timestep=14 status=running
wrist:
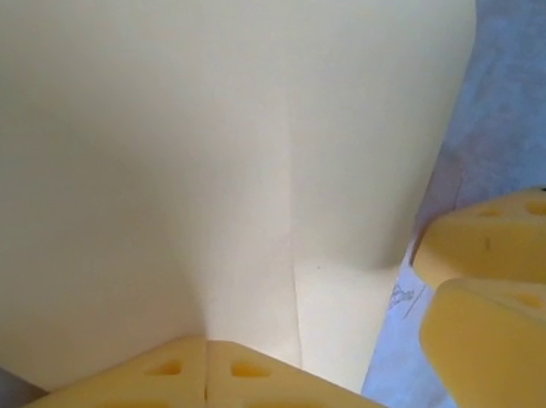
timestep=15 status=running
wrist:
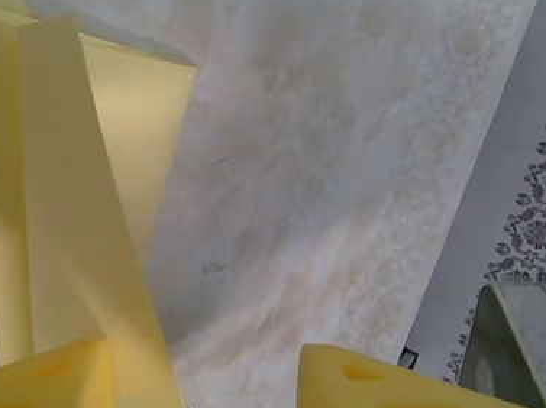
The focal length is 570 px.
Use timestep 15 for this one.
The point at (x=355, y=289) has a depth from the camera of 37.8 cm.
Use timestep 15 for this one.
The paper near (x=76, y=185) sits 9.1 cm from the camera.
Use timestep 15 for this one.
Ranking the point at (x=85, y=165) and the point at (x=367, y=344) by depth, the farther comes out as the point at (x=367, y=344).
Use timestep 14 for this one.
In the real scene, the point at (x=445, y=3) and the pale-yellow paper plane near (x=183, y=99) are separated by 6.4 cm, point to point.
